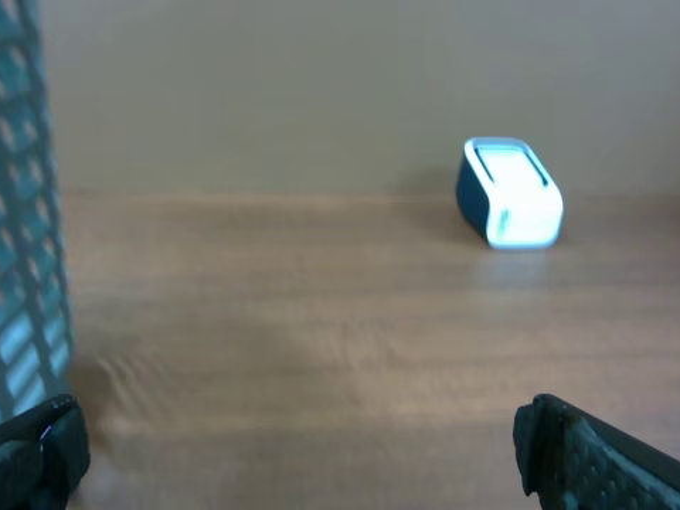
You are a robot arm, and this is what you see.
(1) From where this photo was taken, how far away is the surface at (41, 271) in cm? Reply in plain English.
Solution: Somewhere near 22.6 cm.
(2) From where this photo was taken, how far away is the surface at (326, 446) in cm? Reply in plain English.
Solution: Roughly 28.2 cm.
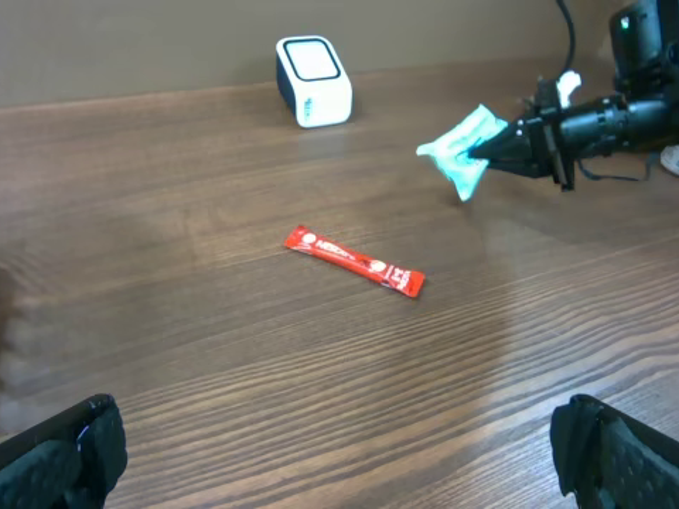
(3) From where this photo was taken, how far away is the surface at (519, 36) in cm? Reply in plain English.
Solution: Somewhere near 90.3 cm.
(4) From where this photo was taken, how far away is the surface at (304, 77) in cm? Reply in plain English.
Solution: Roughly 65.0 cm.
